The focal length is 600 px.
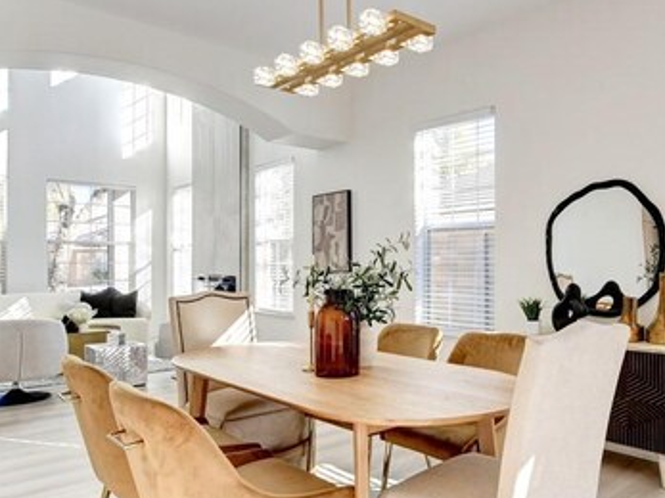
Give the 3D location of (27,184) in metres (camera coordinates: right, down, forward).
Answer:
(-3.84, -0.83, 8.50)

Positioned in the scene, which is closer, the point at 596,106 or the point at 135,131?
the point at 596,106

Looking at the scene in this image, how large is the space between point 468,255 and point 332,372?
2390mm

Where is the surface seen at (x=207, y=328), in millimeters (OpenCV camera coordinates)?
(-664, 440, 3499)

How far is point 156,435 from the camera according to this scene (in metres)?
1.64

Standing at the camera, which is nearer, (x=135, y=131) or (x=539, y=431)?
(x=539, y=431)

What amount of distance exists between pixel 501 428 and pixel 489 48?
2.91 metres

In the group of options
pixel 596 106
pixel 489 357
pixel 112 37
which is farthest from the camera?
pixel 112 37

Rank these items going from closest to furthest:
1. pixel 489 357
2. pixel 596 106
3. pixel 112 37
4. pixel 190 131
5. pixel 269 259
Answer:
pixel 489 357 → pixel 596 106 → pixel 112 37 → pixel 269 259 → pixel 190 131

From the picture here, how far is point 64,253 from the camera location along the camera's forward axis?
351 inches

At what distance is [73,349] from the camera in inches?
274

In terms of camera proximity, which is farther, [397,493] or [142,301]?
[142,301]

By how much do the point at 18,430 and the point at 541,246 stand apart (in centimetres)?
390

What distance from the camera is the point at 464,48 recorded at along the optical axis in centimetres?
449

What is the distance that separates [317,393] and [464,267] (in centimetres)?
269

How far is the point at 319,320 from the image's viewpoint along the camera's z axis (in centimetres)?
243

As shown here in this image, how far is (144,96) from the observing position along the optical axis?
31.2ft

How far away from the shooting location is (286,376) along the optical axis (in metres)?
2.39

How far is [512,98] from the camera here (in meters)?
4.10

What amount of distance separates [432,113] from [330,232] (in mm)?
1575

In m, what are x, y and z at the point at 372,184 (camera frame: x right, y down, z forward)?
(0.38, -0.56, 5.31)

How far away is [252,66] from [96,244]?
5.10m

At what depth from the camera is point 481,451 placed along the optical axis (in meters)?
2.44
